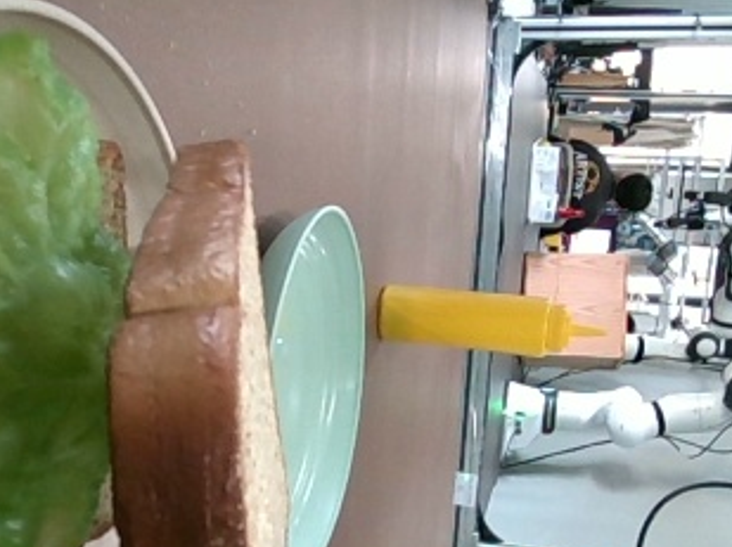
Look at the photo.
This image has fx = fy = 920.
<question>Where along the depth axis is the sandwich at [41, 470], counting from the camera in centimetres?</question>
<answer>Its depth is about 17 centimetres.</answer>
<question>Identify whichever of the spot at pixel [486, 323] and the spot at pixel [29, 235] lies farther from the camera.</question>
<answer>The spot at pixel [486, 323] is the more distant one.</answer>
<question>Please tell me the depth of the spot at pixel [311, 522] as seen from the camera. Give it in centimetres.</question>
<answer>It's 53 centimetres away.</answer>
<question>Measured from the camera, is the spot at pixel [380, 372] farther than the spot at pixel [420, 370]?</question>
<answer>nope</answer>
